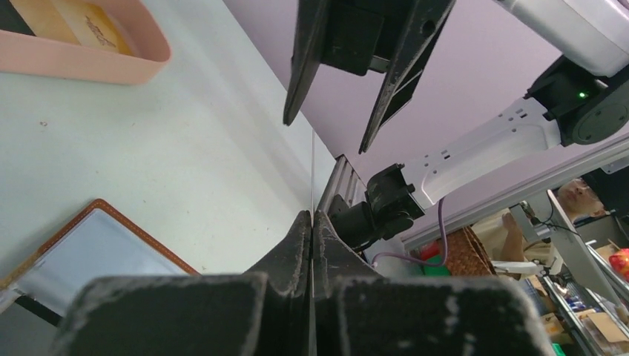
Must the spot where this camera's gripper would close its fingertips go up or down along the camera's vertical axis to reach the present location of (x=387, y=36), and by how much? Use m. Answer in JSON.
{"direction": "up", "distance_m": 0.122}

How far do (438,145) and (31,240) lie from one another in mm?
742

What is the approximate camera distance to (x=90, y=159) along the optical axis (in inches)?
9.54

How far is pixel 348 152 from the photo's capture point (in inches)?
32.12

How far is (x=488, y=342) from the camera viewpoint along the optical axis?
2.9 cm

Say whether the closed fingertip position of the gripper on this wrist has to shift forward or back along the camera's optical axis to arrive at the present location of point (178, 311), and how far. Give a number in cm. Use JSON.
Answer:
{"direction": "back", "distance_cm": 11.8}

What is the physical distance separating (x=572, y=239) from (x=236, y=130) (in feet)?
3.065

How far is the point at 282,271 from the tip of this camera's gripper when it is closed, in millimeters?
70

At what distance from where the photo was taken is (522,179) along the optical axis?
0.742 metres

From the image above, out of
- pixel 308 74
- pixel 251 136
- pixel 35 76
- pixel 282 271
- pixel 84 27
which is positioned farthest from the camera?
pixel 251 136

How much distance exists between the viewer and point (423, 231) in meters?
0.830

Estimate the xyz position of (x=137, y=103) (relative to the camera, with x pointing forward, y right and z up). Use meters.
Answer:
(0.313, -0.176, 0.075)

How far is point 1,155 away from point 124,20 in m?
0.199

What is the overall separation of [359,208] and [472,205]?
17.06 inches

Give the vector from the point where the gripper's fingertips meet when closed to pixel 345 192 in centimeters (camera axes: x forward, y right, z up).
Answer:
(53.2, 6.4, -1.0)

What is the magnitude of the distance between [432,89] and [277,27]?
1.223 feet

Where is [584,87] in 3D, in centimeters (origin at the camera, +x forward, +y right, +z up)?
(36.0, 30.5, 10.4)

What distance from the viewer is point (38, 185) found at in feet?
0.669

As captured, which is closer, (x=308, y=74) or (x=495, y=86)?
(x=308, y=74)

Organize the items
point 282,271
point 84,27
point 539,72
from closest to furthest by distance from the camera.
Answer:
1. point 282,271
2. point 84,27
3. point 539,72

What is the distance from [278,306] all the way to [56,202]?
0.233 m

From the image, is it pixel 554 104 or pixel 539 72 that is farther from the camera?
pixel 539 72

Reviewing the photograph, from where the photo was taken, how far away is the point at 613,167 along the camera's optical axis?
790 mm

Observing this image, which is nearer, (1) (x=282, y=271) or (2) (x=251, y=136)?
(1) (x=282, y=271)

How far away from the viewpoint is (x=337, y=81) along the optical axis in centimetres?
74.2

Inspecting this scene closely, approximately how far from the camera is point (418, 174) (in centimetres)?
45.6

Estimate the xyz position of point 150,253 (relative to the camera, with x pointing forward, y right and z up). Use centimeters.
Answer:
(23.0, -12.1, -5.4)
